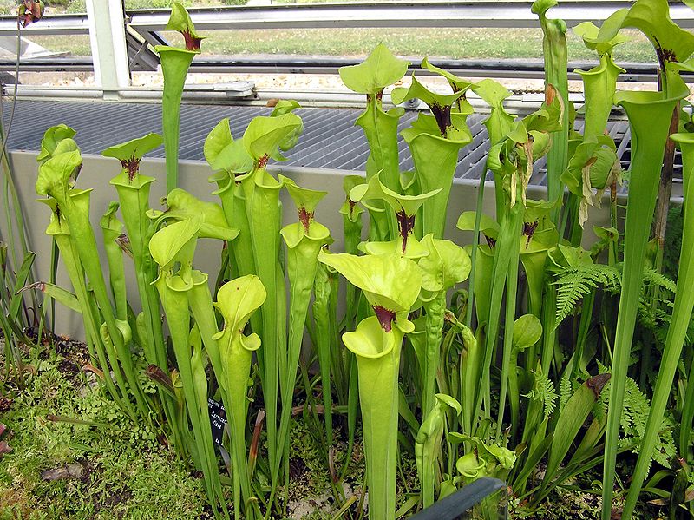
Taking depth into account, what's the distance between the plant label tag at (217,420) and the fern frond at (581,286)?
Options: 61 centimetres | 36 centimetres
61 centimetres
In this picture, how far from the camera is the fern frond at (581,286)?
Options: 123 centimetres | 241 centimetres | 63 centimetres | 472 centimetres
123 centimetres
